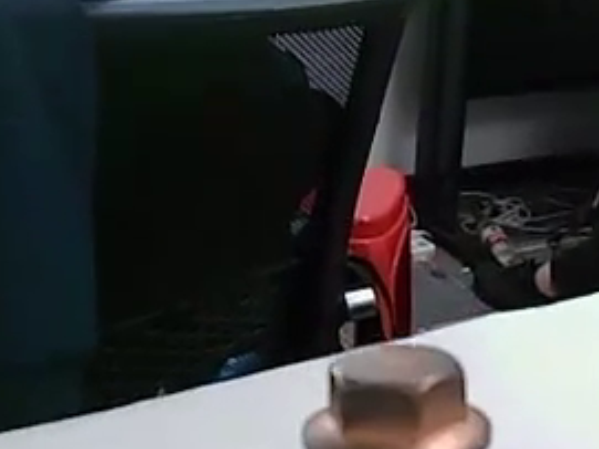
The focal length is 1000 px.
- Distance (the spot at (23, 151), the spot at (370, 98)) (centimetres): 34
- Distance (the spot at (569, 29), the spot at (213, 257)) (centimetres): 191
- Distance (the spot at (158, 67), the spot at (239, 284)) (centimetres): 26
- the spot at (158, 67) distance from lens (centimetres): 75
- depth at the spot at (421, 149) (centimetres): 258
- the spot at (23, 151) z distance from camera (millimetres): 660
